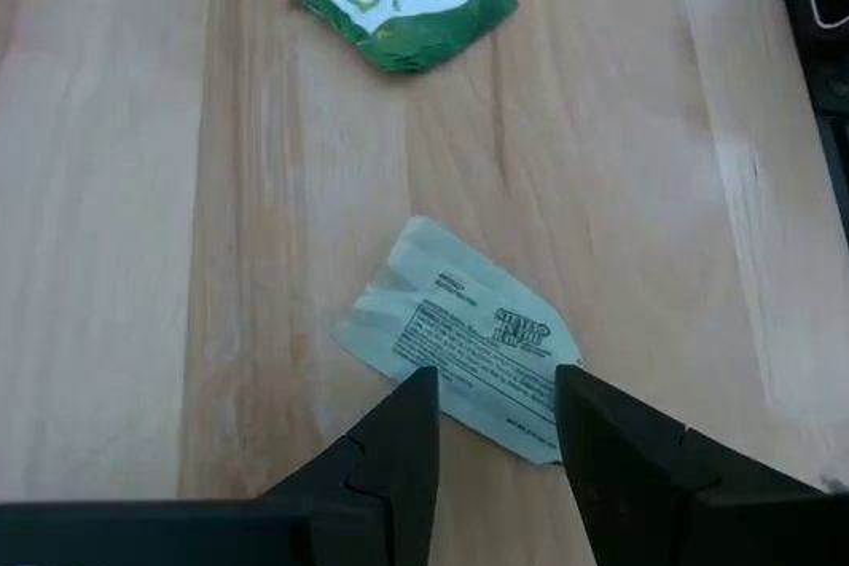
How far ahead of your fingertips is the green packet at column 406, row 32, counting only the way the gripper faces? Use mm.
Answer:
46
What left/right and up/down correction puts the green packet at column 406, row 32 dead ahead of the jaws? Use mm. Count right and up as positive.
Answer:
(-20, 72)
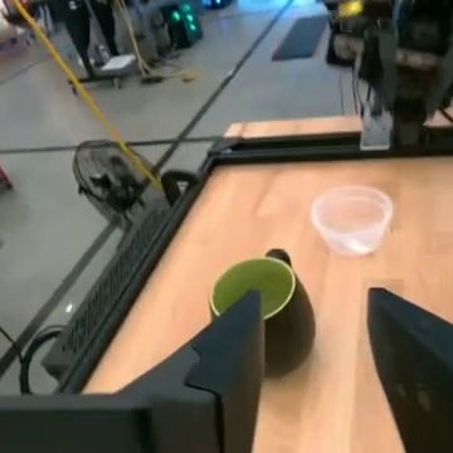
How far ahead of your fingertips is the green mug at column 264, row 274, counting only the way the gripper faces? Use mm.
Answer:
279
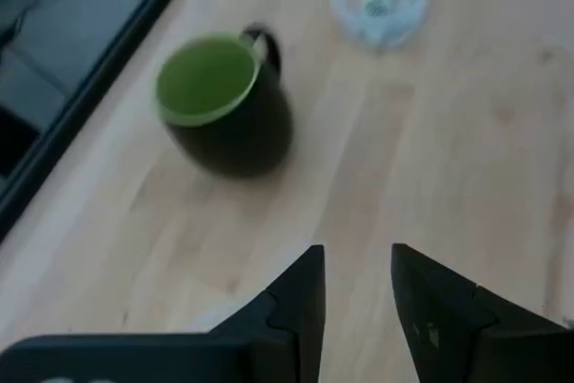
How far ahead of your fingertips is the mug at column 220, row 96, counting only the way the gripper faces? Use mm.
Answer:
202
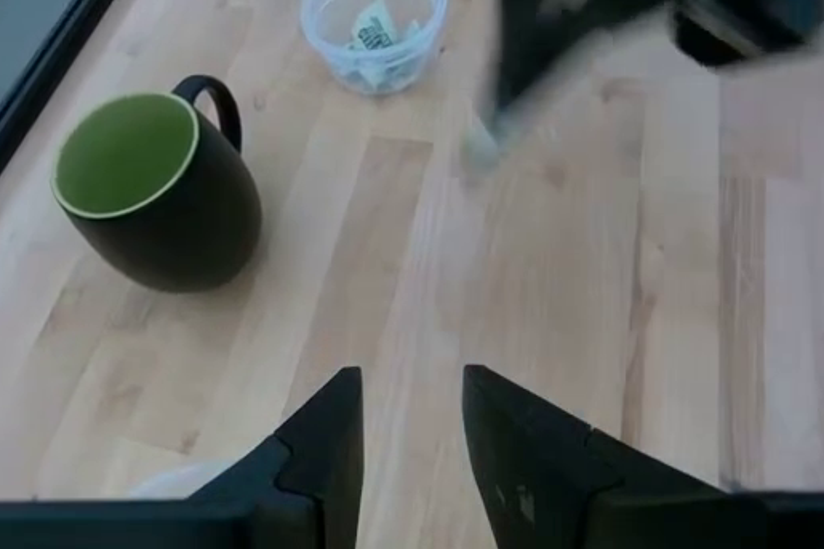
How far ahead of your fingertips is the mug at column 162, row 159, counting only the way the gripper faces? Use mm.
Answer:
214
